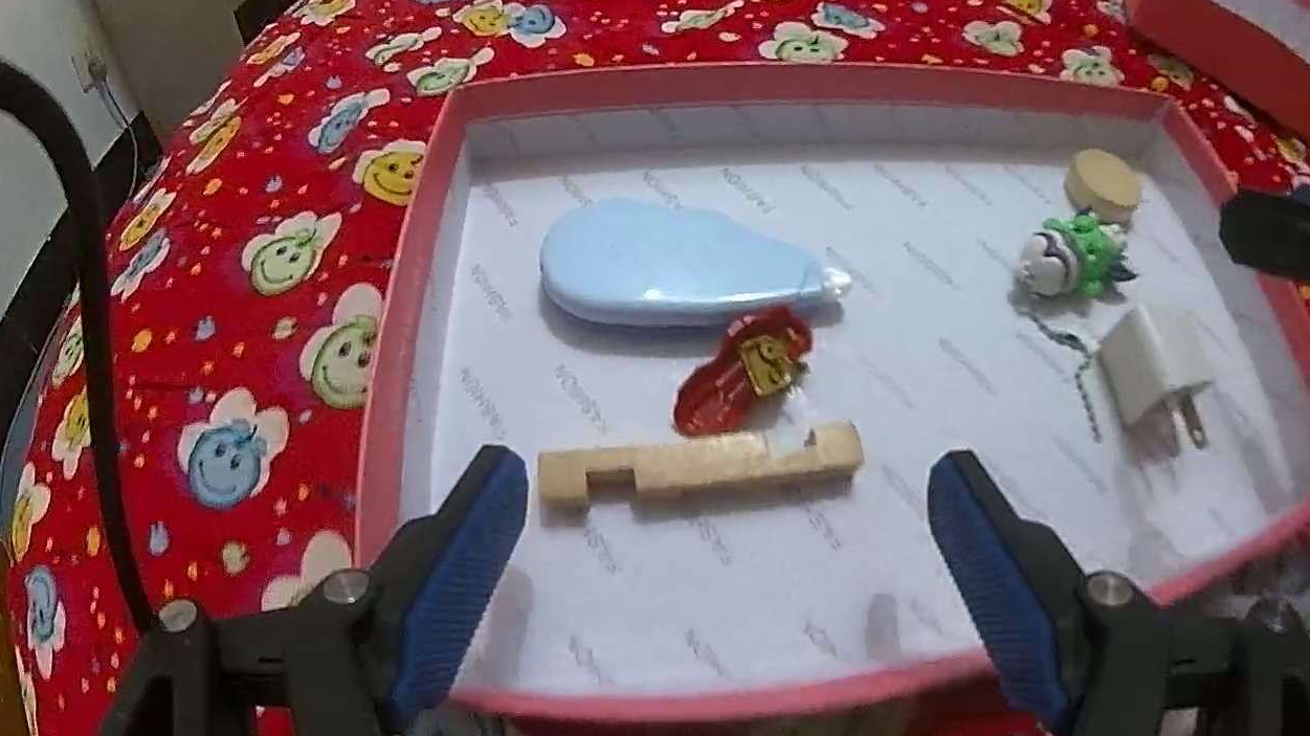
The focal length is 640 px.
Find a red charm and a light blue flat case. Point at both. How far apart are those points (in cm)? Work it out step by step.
Red charm: at (747, 374), depth ~ 15.4 cm
Light blue flat case: at (668, 274), depth ~ 16.9 cm
Offset in the image plane ~ 3.2 cm
Depth offset = 16.9 - 15.4 = 1.5 cm
Straight-line distance = sqrt(offset in the image plane**2 + depth offset**2) = sqrt(3.2**2 + 1.5**2) = 3.5 cm
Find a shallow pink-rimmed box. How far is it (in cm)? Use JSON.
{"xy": [815, 86], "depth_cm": 20.4}
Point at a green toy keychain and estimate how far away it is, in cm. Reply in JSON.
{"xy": [1071, 259], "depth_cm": 17.7}
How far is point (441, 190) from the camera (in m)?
0.18
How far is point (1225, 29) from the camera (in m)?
0.29
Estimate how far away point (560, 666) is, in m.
0.12
